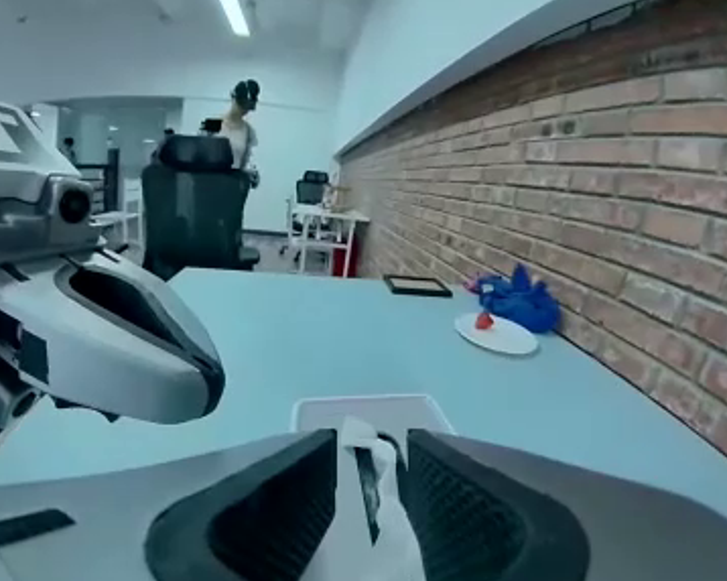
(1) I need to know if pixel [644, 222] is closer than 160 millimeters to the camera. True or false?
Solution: false
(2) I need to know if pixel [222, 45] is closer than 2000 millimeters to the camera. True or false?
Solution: false
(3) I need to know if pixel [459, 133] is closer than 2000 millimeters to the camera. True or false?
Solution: true
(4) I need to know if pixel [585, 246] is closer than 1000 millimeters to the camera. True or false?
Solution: true
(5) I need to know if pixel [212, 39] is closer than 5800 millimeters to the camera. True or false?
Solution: true
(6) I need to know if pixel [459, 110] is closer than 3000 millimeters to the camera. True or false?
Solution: true
